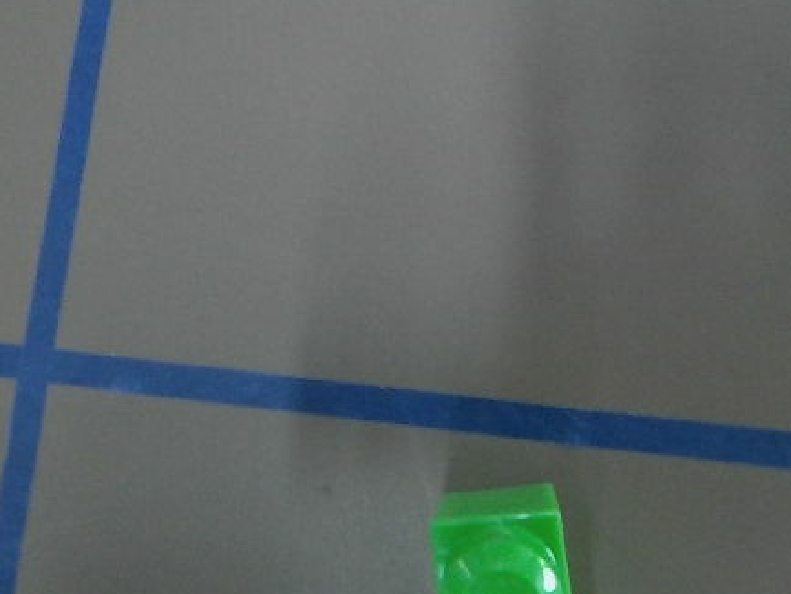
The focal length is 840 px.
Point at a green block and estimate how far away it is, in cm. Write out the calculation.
Pixel: (501, 572)
Endpoints: (434, 565), (565, 551)
Apparent size = √((565 - 434)² + (565 - 551)²) = 132 px
True size ≈ 3.1 cm
Depth = focal length · true size / apparent size = 840 · 3.1 / 132 = 19.7 cm
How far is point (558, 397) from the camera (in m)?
0.240
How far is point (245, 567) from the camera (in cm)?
23.9
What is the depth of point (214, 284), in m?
0.255
